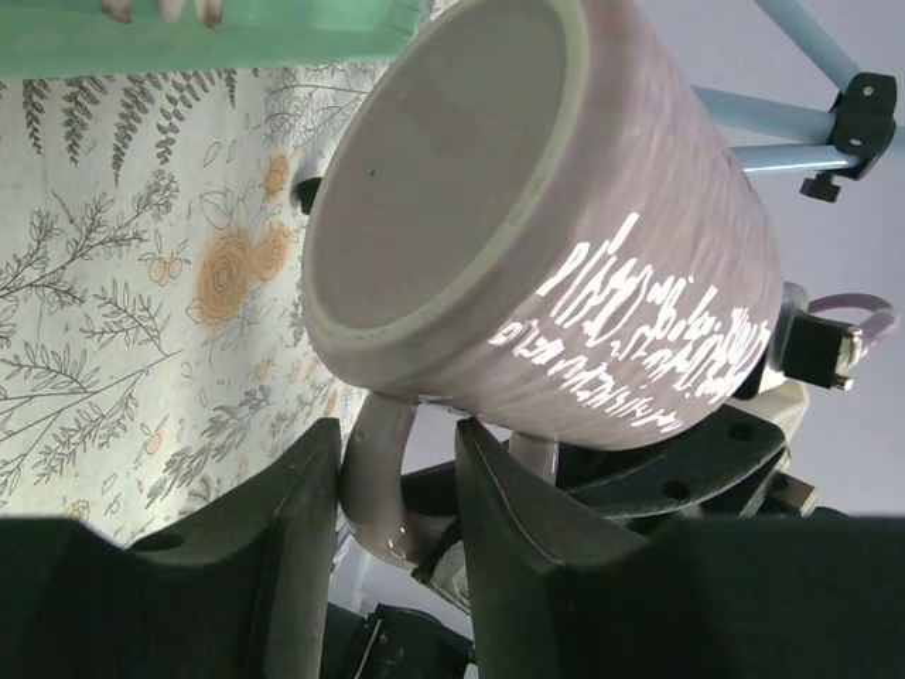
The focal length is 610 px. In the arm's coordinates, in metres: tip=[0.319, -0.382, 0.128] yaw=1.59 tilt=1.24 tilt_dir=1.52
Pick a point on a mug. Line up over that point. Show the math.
Mug: pixel (542, 269)
Going straight down, the gripper lands at: (24, 304)
Offset right in the image ≈ 0.004 m
Offset up in the image ≈ 0.058 m
Image right, in the arm's axes = (cos(yaw), sin(yaw)) = (cos(1.59), sin(1.59)) = (-0.019, 1.000)
Image up, in the arm's axes = (-sin(yaw), cos(yaw)) = (-1.000, -0.019)
Move = offset right × image right + offset up × image up = 0.004 × (-0.019, 1.000) + 0.058 × (-1.000, -0.019) = (-0.058, 0.003) m
New position = tip + move = (0.319, -0.382) + (-0.058, 0.003) = (0.261, -0.379) m
Length of the move = √((-0.058)² + 0.003²) = 0.058 m
Lined up already (within 0.02 m)? 0.058 ≥ 0.02, so no
